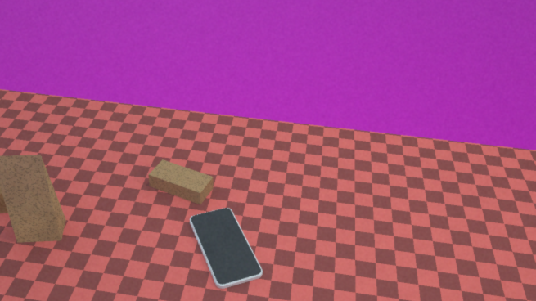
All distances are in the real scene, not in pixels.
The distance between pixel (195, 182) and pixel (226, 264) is 6.5 inches.
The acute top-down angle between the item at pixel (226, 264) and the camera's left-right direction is 67 degrees.
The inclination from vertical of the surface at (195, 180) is 90 degrees.
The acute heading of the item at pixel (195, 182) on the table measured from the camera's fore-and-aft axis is 69 degrees.
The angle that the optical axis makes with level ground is 39 degrees.
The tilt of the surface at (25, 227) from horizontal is 90 degrees.
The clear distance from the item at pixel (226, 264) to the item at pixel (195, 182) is 1.0 inches.
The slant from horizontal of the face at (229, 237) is 0 degrees.
